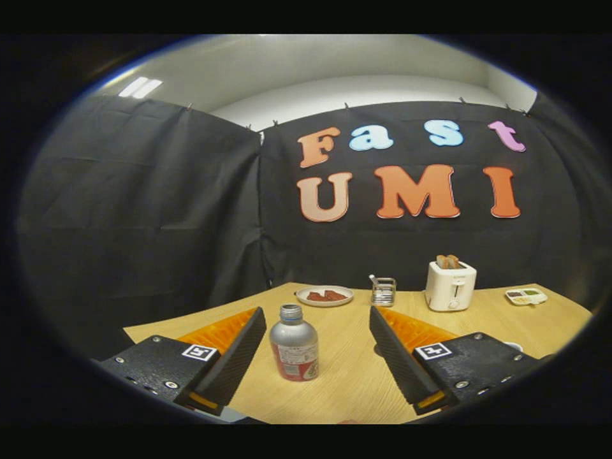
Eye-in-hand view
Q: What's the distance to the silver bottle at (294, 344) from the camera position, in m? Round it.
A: I'd estimate 0.26 m.
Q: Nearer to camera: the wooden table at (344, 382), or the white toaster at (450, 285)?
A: Should be the wooden table.
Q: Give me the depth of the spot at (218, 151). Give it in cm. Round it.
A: It's 117 cm away.
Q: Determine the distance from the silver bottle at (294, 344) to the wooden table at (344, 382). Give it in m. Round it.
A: Around 0.15 m.
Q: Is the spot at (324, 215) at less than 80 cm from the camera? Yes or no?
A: No
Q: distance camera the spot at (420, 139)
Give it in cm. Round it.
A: That's 79 cm.
